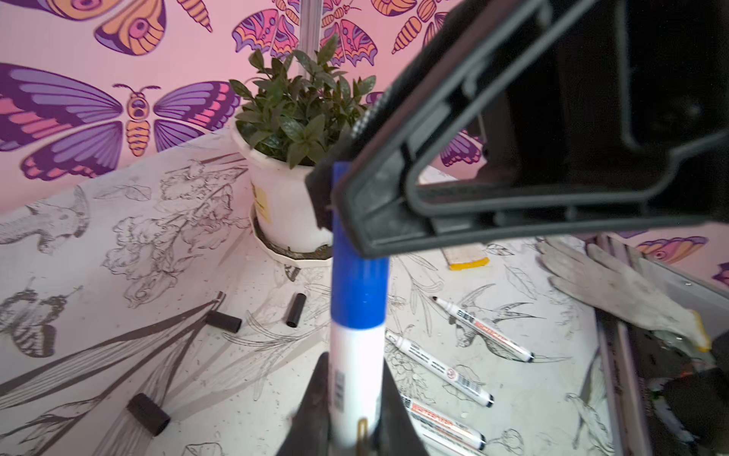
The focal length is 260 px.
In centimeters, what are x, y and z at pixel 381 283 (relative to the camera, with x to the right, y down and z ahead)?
(0.7, 1.2, 5.6)

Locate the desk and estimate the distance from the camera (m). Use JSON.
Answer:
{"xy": [99, 253], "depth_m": 0.301}

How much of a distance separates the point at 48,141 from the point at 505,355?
0.627m

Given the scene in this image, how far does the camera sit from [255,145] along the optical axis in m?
0.245

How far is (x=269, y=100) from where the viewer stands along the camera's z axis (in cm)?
24.0

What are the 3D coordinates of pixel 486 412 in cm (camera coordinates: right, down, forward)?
(14.2, 18.4, 26.5)

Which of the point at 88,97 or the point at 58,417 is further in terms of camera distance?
the point at 88,97

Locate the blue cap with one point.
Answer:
(358, 284)

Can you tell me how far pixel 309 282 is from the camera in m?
0.326

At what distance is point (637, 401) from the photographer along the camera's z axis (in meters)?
0.298

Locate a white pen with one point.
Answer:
(355, 347)

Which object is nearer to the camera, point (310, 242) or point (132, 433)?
point (132, 433)

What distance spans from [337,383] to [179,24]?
0.529 meters

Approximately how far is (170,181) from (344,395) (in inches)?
17.52

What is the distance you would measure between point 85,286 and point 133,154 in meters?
0.232

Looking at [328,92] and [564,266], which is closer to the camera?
[328,92]

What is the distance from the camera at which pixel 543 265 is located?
424 millimetres

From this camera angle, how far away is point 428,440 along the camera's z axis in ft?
0.765

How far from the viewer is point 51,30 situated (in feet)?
0.957

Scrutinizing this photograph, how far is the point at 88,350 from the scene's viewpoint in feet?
0.779
